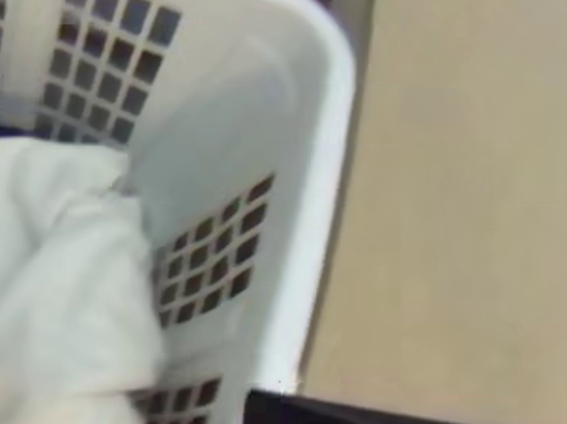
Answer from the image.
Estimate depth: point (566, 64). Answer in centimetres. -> 50.0 cm
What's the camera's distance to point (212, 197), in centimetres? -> 44.7 cm
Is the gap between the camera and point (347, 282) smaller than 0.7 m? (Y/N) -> Y
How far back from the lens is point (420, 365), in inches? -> 13.0 in
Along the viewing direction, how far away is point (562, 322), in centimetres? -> 38.9 cm
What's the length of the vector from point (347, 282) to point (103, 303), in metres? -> 0.128 m
